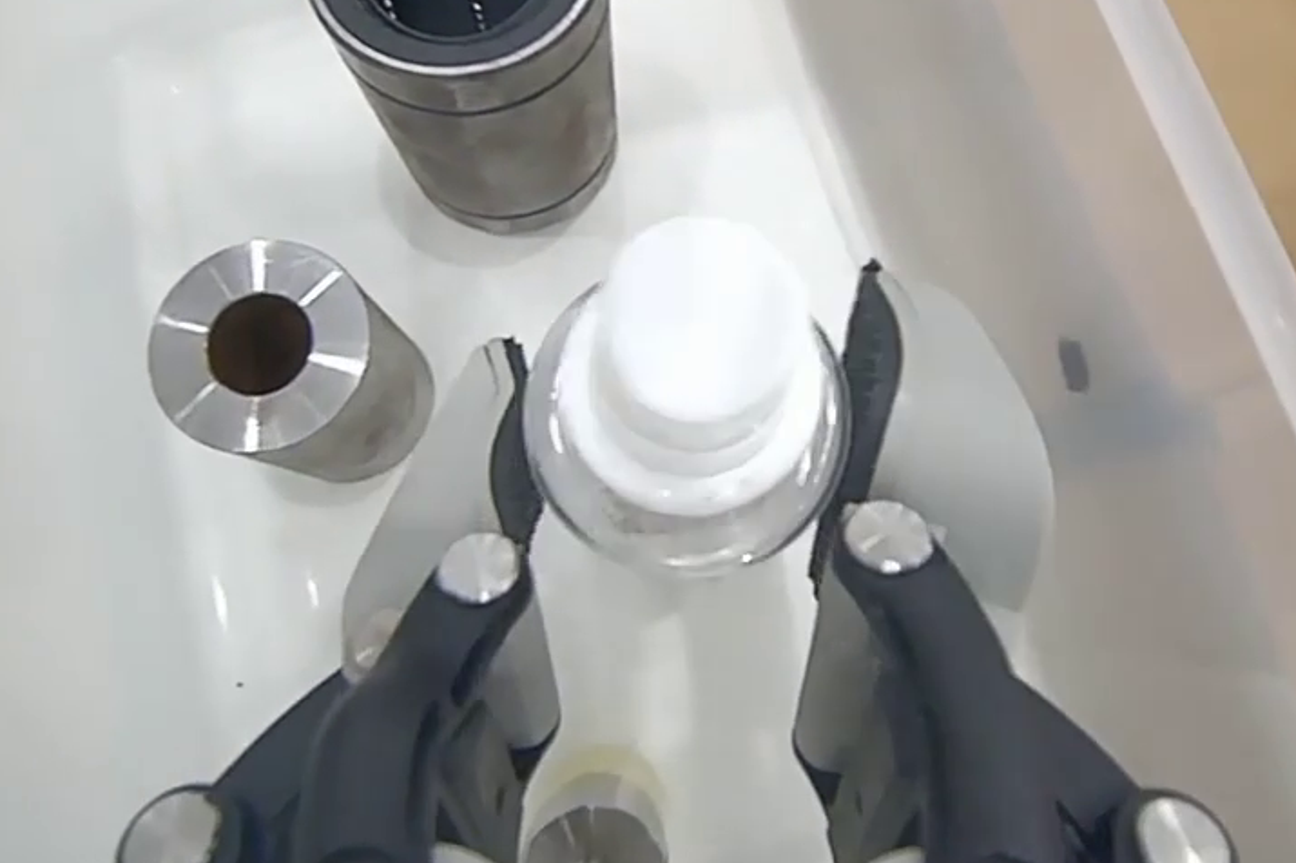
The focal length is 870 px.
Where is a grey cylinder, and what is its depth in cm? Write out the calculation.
Position in the image: (276, 358)
Edge pixels: (266, 461), (322, 255)
Size in the image = √((322 − 266)² + (461 − 255)²) = 213 px
True size ≈ 3.7 cm
Distance = focal length × true size ÷ size in the image = 870 × 3.7 ÷ 213 = 15.1 cm
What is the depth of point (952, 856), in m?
0.061
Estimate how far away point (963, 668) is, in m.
0.076
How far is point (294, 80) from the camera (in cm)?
21.5
